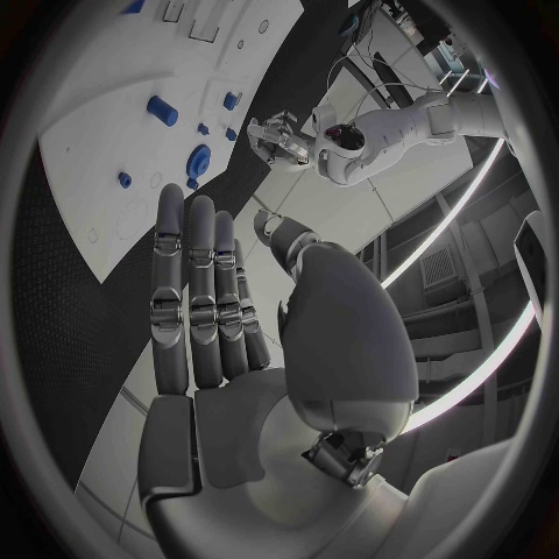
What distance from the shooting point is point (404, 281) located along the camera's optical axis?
2.378 metres

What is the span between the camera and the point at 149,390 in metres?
0.923

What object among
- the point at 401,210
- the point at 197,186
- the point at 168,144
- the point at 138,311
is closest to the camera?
the point at 168,144

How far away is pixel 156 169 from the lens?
0.176 m

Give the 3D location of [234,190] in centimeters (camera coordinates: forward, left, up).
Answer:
(65.8, 18.2, 32.5)

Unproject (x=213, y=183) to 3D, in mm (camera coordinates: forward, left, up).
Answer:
(421, 184, 233)

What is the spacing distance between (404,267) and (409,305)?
43.12 inches

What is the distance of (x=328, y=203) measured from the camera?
5.078ft

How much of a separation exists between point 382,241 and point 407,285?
1.131 m

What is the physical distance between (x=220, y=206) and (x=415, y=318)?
2809mm

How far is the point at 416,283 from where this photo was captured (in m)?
2.182

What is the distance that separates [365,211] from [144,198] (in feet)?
5.670

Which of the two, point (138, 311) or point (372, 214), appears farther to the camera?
point (372, 214)

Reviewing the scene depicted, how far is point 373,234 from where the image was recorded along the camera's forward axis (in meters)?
1.468

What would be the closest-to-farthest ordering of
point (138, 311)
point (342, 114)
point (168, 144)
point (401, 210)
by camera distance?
point (168, 144)
point (138, 311)
point (342, 114)
point (401, 210)

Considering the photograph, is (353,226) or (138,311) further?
(353,226)

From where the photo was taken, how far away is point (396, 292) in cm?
243.8

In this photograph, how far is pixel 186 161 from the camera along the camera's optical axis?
235 millimetres

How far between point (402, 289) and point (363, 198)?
1965mm

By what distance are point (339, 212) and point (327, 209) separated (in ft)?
0.424

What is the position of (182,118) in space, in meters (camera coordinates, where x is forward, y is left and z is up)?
(0.155, 0.132, 0.185)

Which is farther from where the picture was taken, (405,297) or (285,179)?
(405,297)

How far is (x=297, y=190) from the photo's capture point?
1.634 m
